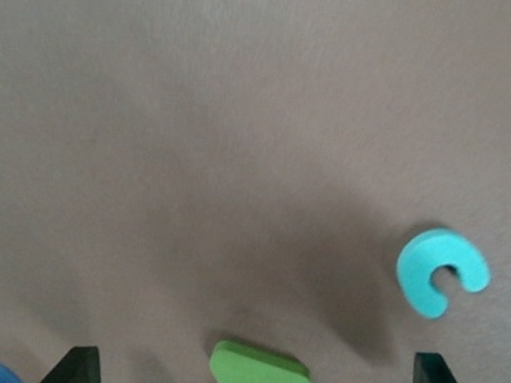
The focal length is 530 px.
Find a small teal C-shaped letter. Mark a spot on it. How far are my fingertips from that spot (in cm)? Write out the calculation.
Where the fingertips would meet: pixel (257, 377), depth ≈ 16.4 cm
Small teal C-shaped letter: pixel (438, 249), depth ≈ 15.7 cm
Forward = object depth − fingertip depth = 15.7 − 16.4 = -0.7 cm
Right of the fingertips ≈ 5.4 cm
Down from the fingertips ≈ -4.1 cm
Straight-line distance = √(forward² + right² + down²) = √((-0.7)² + 5.4² + (-4.1)²) = 6.8 cm
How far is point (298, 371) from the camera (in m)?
0.165
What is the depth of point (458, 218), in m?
0.163
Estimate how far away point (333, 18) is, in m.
0.159
